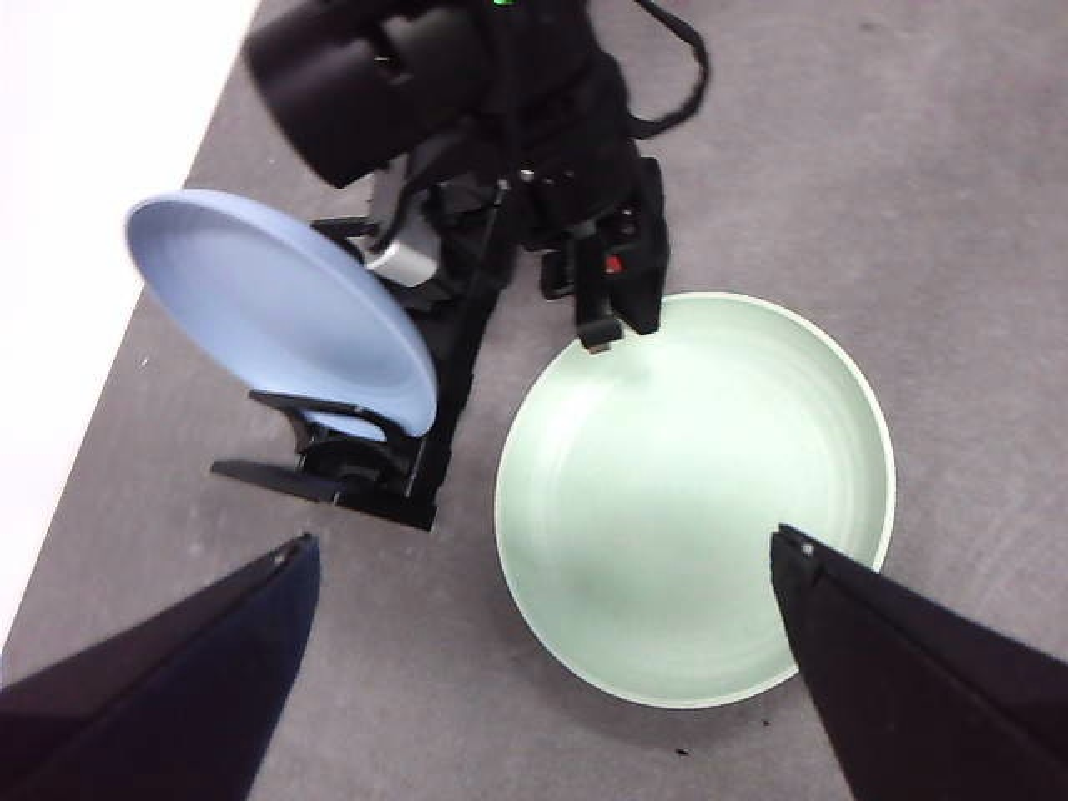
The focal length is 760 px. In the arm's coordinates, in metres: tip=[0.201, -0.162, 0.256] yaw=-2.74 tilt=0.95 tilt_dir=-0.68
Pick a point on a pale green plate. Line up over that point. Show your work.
Pale green plate: pixel (658, 458)
Going straight down, the gripper lands at: (871, 677)
Error right in the image ~ -0.081 m
Error up in the image ~ 0.111 m
Image right, in the arm's axes = (cos(yaw), sin(yaw)) = (cos(-2.74), sin(-2.74)) = (-0.920, -0.391)
Image up, in the arm's axes = (-sin(yaw), cos(yaw)) = (0.391, -0.920)
Move = error right * image right + error up * image up = -0.081 * (-0.920, -0.391) + 0.111 * (0.391, -0.920) = (0.118, -0.070) m
Target = tip + move = (0.201, -0.162) + (0.118, -0.070) = (0.319, -0.232) m
Length of the move = sqrt(0.118**2 + (-0.070)**2) = 0.137 m
Already lined up (within 0.02 m)? 0.137 >= 0.02, so no
